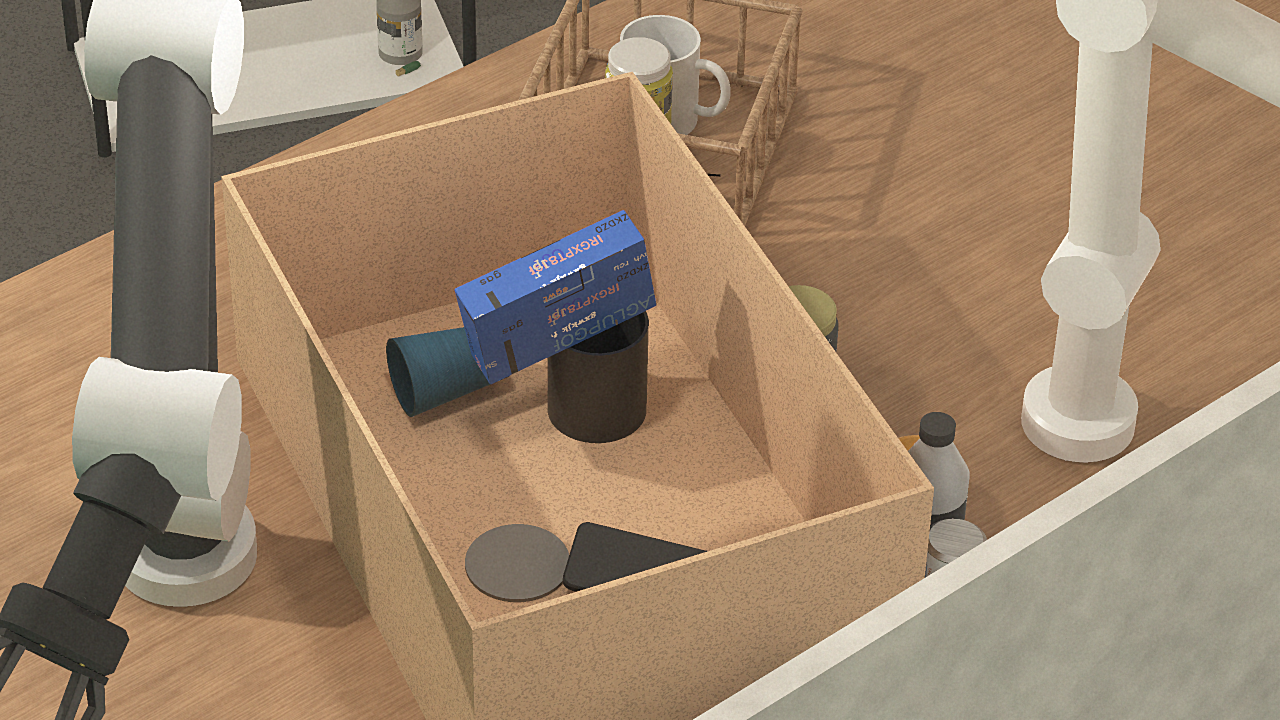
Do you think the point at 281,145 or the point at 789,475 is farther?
the point at 281,145

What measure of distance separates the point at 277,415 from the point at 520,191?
0.318m

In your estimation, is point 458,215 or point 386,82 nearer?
point 458,215

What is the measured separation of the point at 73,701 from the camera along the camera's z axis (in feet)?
7.925

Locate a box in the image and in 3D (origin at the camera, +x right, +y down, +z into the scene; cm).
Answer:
(556, 296), at (-7.3, -5.5, 288.1)

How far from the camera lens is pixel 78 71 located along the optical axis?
4.716 m

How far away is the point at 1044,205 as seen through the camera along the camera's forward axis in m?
3.273

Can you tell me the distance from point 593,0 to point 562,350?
1997mm

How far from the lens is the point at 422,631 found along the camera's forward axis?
2.685 m

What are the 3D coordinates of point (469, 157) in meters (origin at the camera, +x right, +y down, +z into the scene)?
(-0.157, -0.186, 3.036)

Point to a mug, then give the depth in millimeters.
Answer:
(601, 384), 2955 millimeters

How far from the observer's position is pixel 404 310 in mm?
3124

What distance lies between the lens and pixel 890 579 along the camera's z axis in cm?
270.9

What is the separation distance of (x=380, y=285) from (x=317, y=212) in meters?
0.121

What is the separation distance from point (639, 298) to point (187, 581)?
1.545 ft

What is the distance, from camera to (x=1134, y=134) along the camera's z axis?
2783mm

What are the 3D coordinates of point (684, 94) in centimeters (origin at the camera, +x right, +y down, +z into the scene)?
(4.5, -26.6, 330.8)

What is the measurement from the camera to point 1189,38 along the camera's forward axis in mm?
2691
